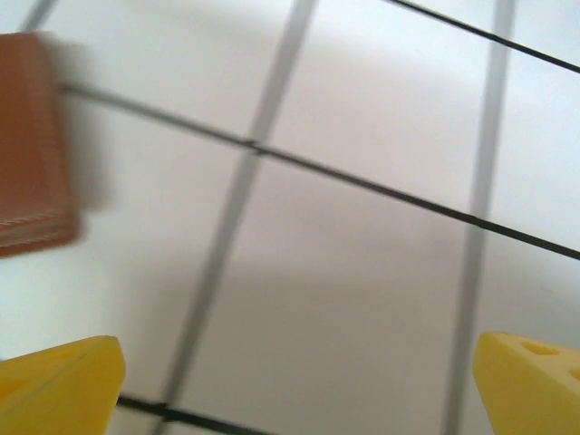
1. Compute the norm of the vector from the surface at (493,41) to the holder located at (32,145). (Unit: cm)
20.9 cm.
2. Which sits further from the lens, the holder located at (32,145) or the surface at (538,322)?
The surface at (538,322).
3. How far away does the surface at (399,396) sit from the point where this was shot? (Unit: cm)
13.0 cm.
4. Which is nearer to us in this shot, the surface at (181,164) or the surface at (493,41)?
The surface at (181,164).
